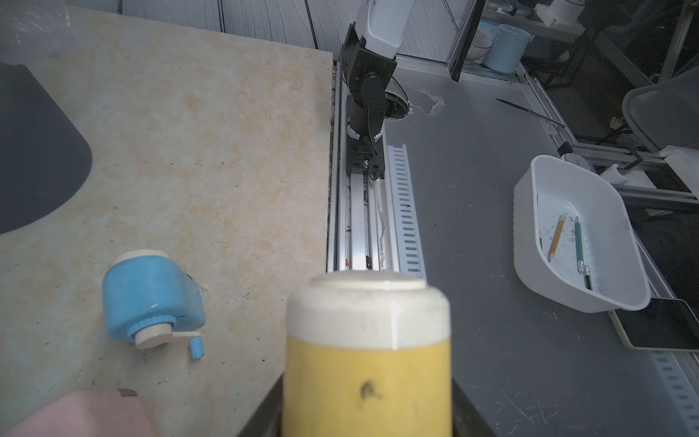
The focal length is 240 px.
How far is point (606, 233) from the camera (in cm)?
41.3
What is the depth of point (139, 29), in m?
0.51
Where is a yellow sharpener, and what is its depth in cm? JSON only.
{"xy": [367, 374], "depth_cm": 5.3}
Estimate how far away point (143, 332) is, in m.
0.21
